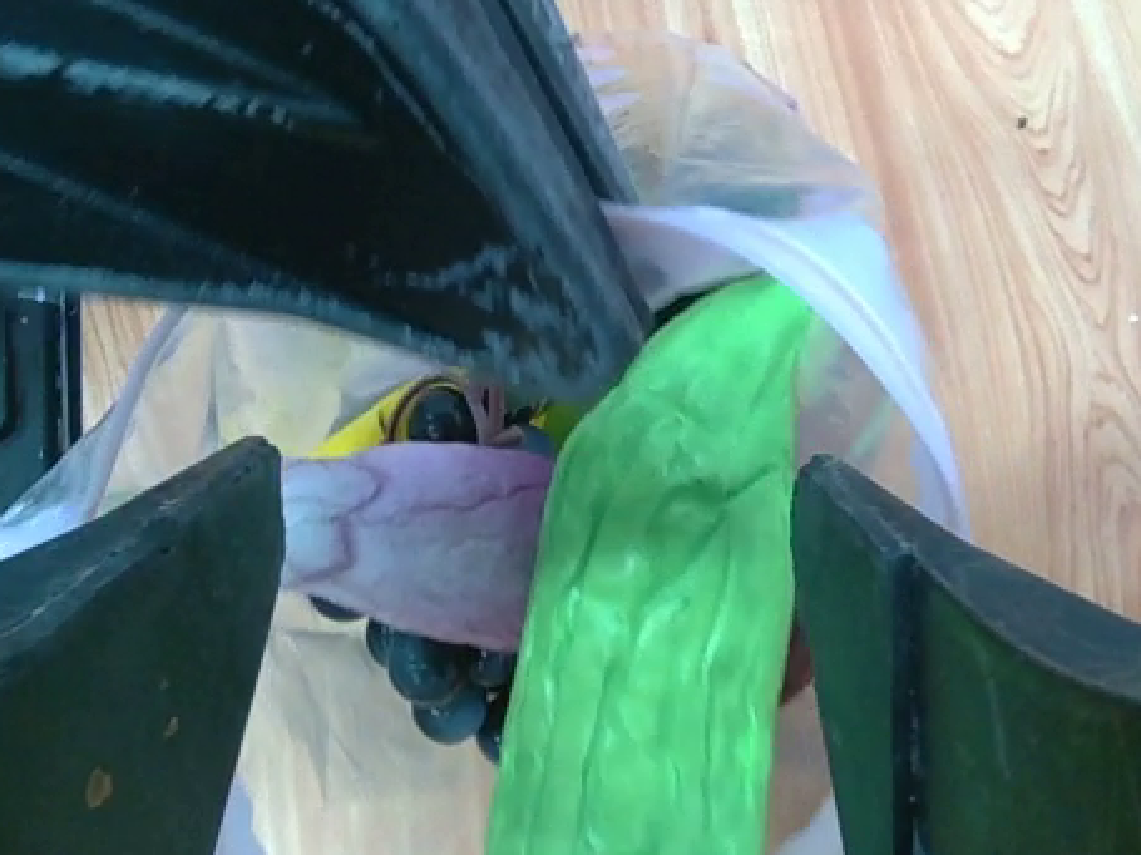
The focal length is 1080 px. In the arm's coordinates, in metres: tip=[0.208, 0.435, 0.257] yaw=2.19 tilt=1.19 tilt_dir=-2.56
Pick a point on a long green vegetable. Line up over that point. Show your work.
Long green vegetable: at (630, 798)
Spot straight below the gripper: (535, 469)
Offset right in the picture: about 0.015 m
Offset up in the picture: about -0.045 m
Picture right, in the arm's axes = (cos(yaw), sin(yaw)) = (cos(2.19), sin(2.19)) = (-0.580, 0.814)
Picture up, in the arm's axes = (-sin(yaw), cos(yaw)) = (-0.814, -0.580)
Move = offset right * picture right + offset up * picture up = 0.015 * (-0.580, 0.814) + (-0.045) * (-0.814, -0.580) = (0.028, 0.038) m
New position = tip + move = (0.208, 0.435) + (0.028, 0.038) = (0.236, 0.473) m
Distance to move = sqrt(0.028^2 + 0.038^2) = 0.047 m
Lined up before moving (within 0.02 m)? 0.047 >= 0.02, so no
